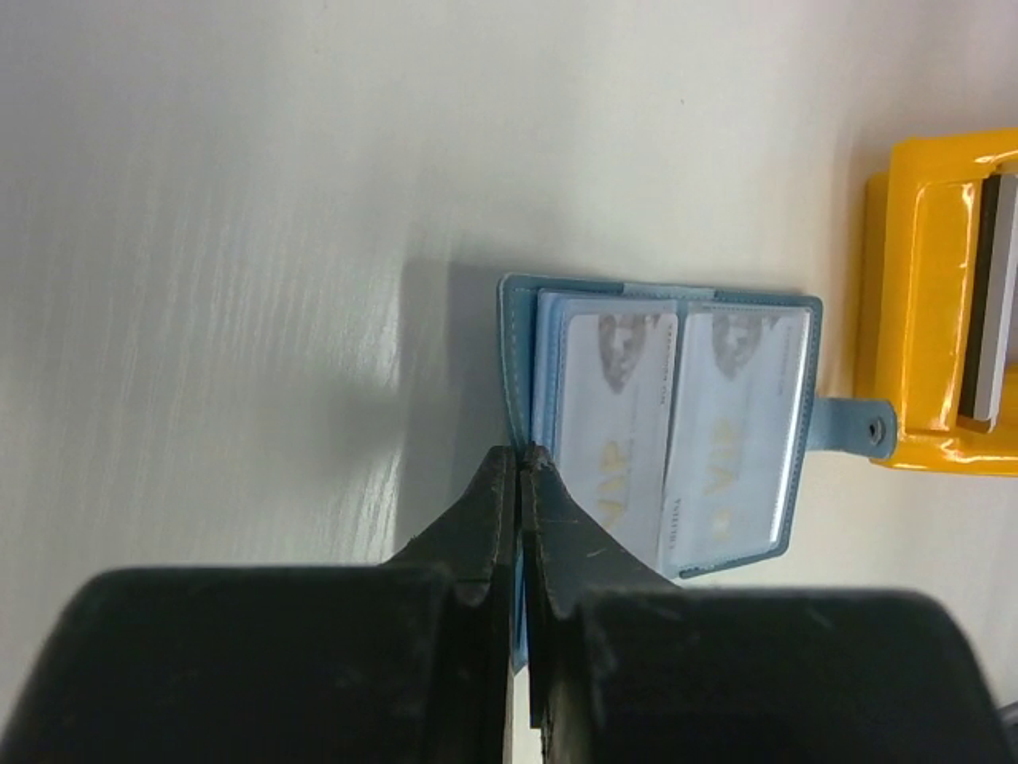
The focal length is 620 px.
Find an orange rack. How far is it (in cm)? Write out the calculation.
Position in the image: (939, 303)
Opposite edges: (935, 139), (935, 471)
Size in pixels = 471 - 139 = 332 px
Actual size ≈ 11.8 cm
Depth = focal length * actual size / size in pixels = 620 * 11.8 / 332 = 22.0 cm
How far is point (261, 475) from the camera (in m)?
0.145
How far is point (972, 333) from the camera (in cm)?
22.7
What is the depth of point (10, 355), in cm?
11.8
